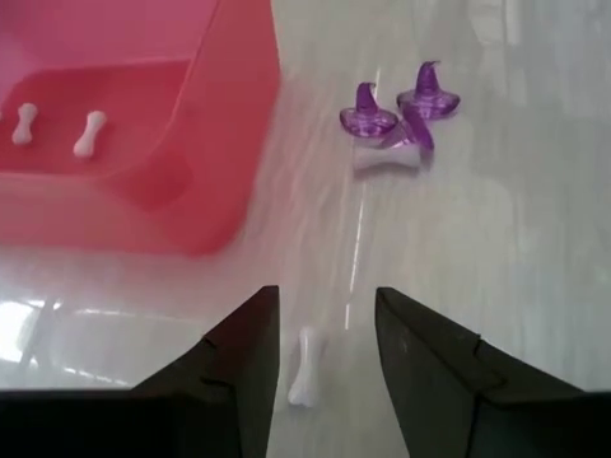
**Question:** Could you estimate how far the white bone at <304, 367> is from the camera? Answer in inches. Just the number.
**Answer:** 5.2

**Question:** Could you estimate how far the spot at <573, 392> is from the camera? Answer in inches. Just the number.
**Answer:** 2.3

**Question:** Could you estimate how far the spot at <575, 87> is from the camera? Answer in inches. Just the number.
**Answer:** 6.3

